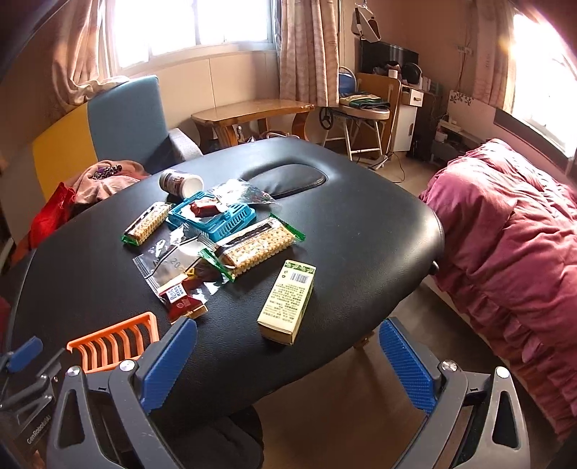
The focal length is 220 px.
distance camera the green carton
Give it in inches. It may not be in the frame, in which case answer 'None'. 7.4 inches
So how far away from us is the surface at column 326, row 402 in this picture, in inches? 22.4 inches
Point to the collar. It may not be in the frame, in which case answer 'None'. None
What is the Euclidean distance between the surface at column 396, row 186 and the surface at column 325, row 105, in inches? 47.5 inches
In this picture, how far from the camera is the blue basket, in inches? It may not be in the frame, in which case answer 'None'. 11.5 inches
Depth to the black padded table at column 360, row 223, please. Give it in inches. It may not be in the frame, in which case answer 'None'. 12.3 inches
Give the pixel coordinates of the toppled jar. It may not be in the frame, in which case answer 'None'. column 180, row 182
